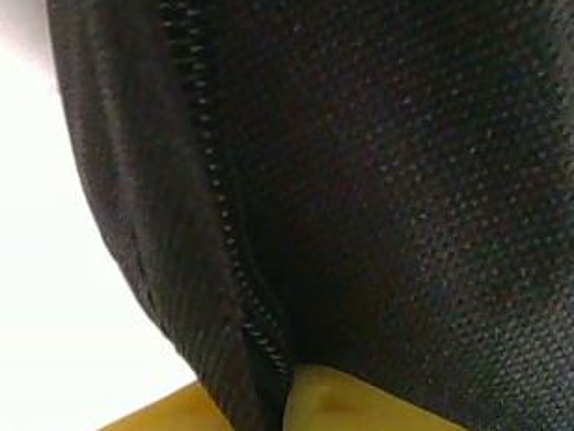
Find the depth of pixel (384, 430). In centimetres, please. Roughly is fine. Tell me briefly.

Roughly 8 centimetres.

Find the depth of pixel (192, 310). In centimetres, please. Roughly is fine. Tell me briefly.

Roughly 8 centimetres.

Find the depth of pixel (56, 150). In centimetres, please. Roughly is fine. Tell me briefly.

Roughly 17 centimetres.

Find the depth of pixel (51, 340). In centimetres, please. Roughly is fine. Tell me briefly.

Roughly 19 centimetres.

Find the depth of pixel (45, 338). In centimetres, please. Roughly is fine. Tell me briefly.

Roughly 19 centimetres.

